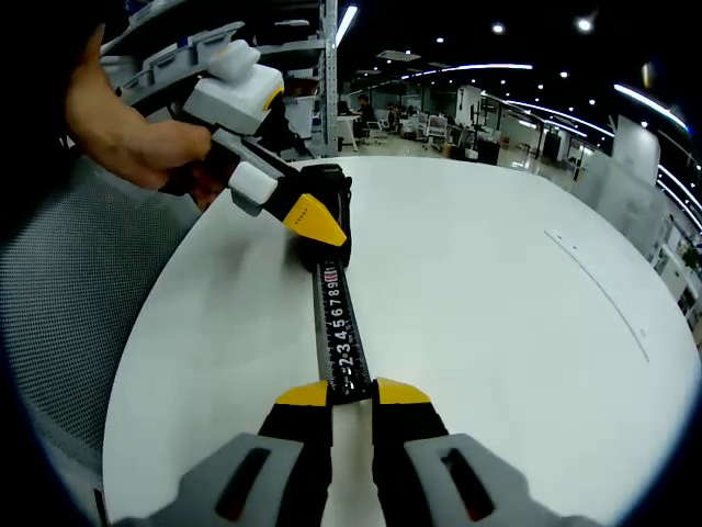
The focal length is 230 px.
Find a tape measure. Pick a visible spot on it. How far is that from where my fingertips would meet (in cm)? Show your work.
Where the fingertips would meet: at (363, 377), depth ≈ 12.5 cm
Tape measure: at (340, 348), depth ≈ 14.1 cm
Ahead = object depth − fingertip depth = 14.1 − 12.5 = 1.6 cm
Right of the fingertips ≈ -1.4 cm
Down from the fingertips ≈ -1.3 cm
Straight-line distance = √(ahead² + right² + down²) = √(1.6² + (-1.4)² + (-1.3)²) = 2.5 cm
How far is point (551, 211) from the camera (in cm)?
38.5
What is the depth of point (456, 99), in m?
4.28
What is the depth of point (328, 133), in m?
0.92
